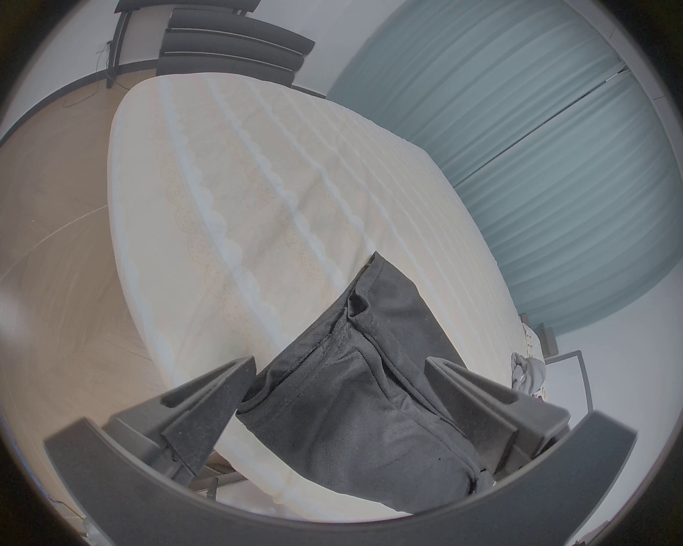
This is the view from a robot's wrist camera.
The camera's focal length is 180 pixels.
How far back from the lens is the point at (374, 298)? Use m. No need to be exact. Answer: Roughly 0.19 m.
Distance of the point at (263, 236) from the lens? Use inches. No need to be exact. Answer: Roughly 6 in.
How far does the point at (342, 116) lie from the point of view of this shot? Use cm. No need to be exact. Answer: Roughly 41 cm.
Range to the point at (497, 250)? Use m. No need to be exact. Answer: Roughly 1.21 m.
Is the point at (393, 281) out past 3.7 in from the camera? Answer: Yep.
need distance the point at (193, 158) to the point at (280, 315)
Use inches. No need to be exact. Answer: Roughly 7 in.
